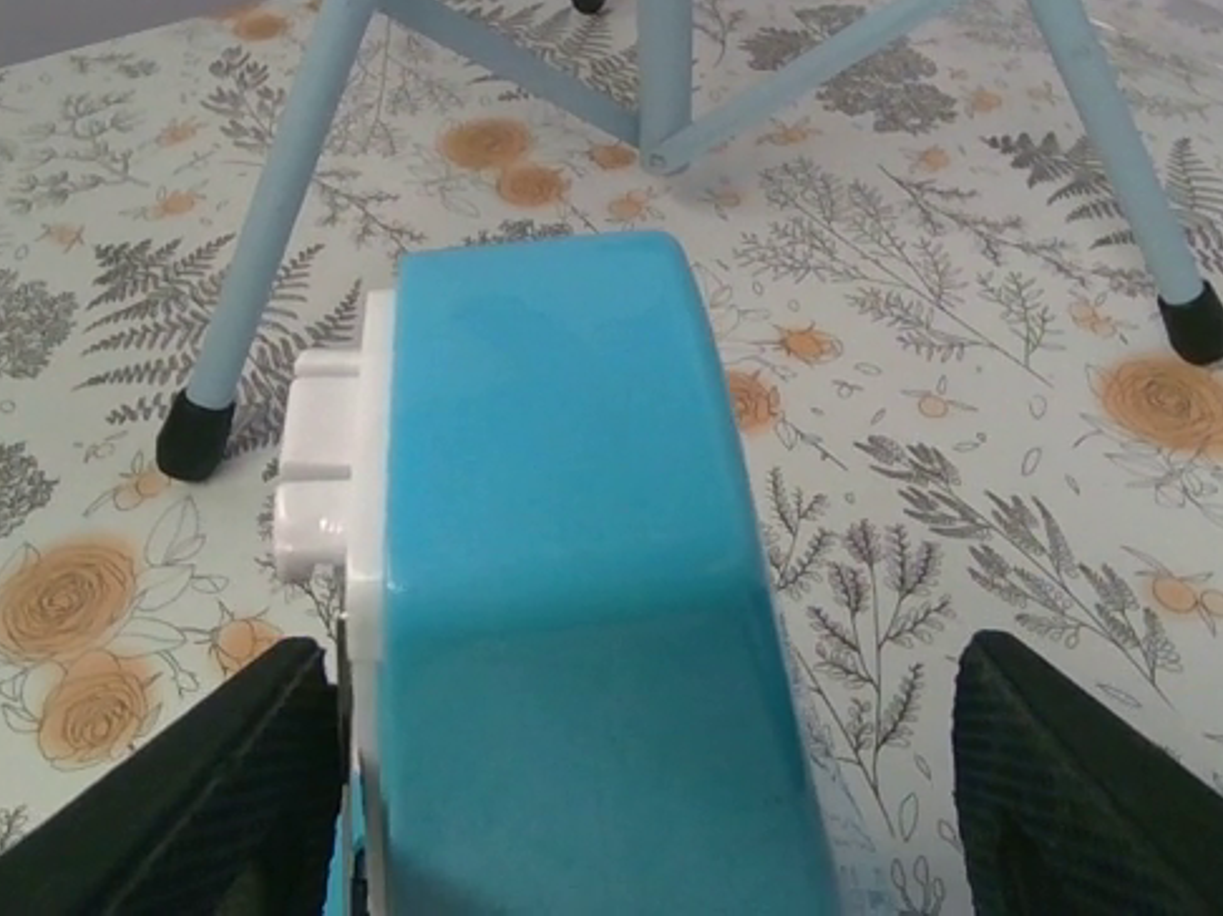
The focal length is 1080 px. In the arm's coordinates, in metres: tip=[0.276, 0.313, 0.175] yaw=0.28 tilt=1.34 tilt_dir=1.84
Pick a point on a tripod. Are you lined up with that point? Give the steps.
Tripod: pixel (1196, 330)
Going straight down, the gripper lands at: (655, 706)
Error right in the image ≈ 0.176 m
Error up in the image ≈ 0.223 m
Image right, in the arm's axes = (cos(yaw), sin(yaw)) = (cos(0.28), sin(0.28)) = (0.961, 0.276)
Image up, in the arm's axes = (-sin(yaw), cos(yaw)) = (-0.276, 0.961)
Move = error right * image right + error up * image up = 0.176 * (0.961, 0.276) + 0.223 * (-0.276, 0.961) = (0.108, 0.263) m
Goal = tip + move = (0.276, 0.313) + (0.108, 0.263) = (0.384, 0.576) m
Distance to move = sqrt(0.108^2 + 0.263^2) = 0.284 m
Lined up (within 0.02 m)? 0.284 >= 0.02, so no
